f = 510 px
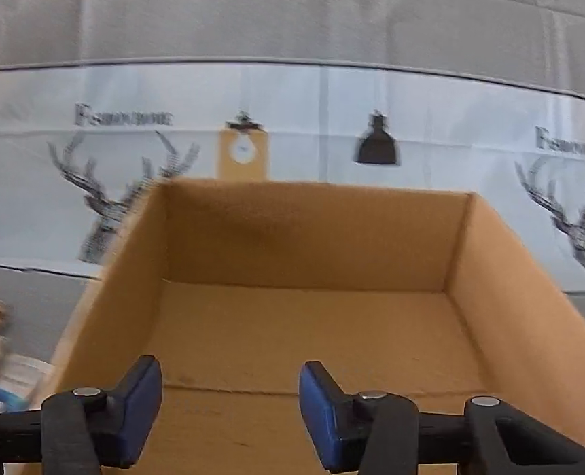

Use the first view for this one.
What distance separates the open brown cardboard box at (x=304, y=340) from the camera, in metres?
Approximately 0.400 meters.
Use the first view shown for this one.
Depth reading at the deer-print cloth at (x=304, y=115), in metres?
Approximately 0.613 meters.
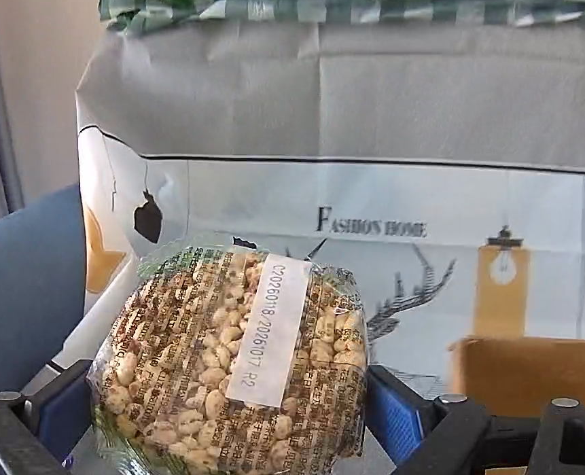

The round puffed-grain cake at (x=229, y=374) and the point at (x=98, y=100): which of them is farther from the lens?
The point at (x=98, y=100).
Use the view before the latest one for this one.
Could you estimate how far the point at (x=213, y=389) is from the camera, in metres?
Approximately 0.344 meters.
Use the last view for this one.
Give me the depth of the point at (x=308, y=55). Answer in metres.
Approximately 0.575 meters.
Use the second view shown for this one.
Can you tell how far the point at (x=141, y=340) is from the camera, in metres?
Approximately 0.121 meters.
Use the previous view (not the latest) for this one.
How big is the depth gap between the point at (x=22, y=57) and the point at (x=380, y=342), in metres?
Approximately 0.172 meters.
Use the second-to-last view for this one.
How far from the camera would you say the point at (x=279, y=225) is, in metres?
Approximately 0.428 meters.
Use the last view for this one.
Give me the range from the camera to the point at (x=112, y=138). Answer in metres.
Approximately 0.571 meters.
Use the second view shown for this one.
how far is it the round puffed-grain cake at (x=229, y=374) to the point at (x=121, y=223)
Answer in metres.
Approximately 0.435 meters.
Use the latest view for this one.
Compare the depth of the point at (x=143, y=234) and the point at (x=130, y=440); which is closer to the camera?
The point at (x=130, y=440).
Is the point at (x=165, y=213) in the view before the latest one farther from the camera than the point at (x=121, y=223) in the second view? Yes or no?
No.
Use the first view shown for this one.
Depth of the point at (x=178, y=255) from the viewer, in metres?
Approximately 0.441 meters.
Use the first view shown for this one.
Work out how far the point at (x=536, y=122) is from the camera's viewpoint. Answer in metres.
Approximately 0.631 meters.
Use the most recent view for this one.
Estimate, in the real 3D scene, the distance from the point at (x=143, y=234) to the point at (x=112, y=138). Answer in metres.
Approximately 0.122 meters.
